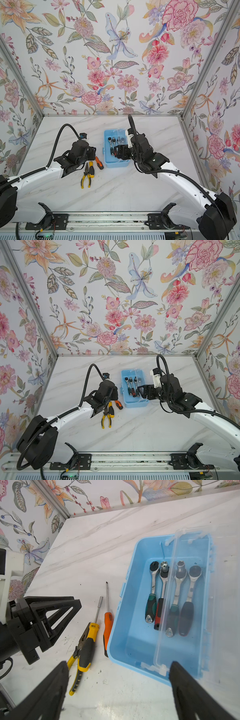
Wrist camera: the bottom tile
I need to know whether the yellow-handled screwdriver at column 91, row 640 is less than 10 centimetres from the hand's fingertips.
No.
